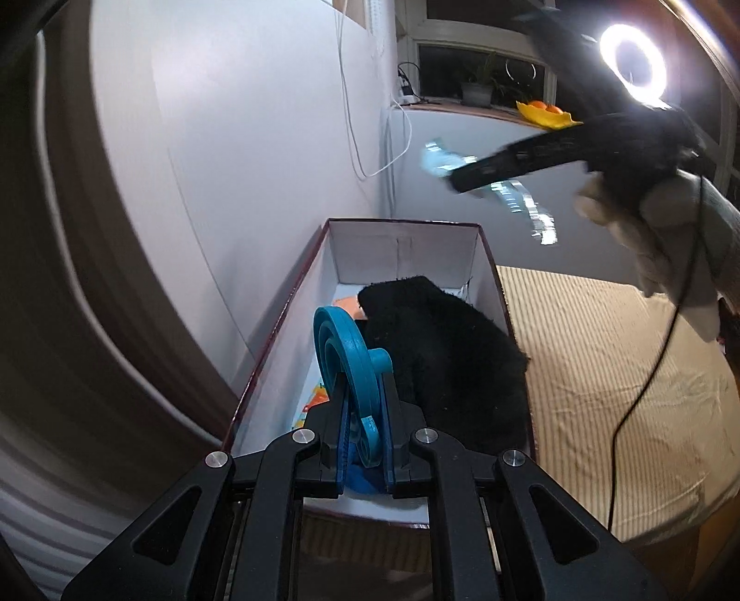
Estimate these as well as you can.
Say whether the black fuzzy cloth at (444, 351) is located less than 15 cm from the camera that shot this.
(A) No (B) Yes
(A) No

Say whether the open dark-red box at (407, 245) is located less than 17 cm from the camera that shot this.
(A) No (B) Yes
(A) No

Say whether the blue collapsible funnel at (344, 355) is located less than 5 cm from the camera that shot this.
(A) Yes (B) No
(B) No

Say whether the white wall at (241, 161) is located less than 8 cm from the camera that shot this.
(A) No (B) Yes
(A) No

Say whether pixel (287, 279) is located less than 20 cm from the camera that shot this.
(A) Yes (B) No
(B) No

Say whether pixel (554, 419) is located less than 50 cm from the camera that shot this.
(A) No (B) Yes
(B) Yes

